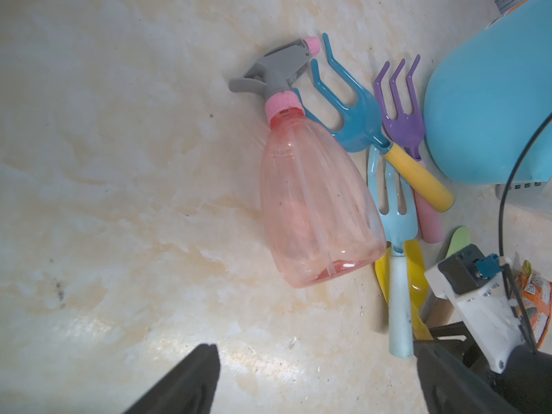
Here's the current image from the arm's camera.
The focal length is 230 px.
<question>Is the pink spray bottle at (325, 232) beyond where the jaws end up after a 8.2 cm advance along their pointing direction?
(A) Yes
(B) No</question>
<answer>B</answer>
